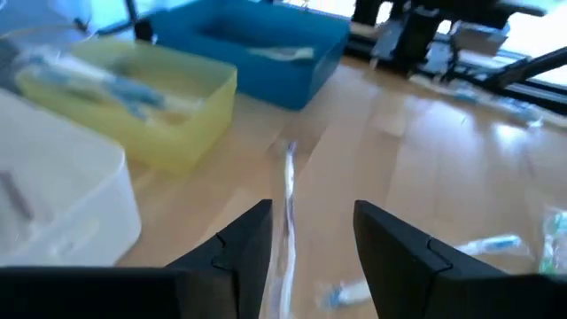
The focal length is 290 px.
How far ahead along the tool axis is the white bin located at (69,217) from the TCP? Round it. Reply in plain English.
In the pointing direction, the distance still to close between the jaws and the white bin located at (69,217) is 0.04 meters.
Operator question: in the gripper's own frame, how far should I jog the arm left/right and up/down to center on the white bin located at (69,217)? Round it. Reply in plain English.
The in-plane displacement from the gripper axis to the white bin located at (69,217) amounts to 0.13 meters to the left and 0.03 meters down.
